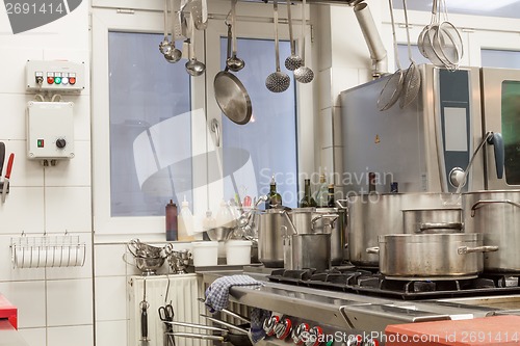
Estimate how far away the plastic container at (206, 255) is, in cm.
318.9
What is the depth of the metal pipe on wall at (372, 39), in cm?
353.1
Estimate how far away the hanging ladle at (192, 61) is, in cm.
307.4
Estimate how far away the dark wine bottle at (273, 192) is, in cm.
343.7
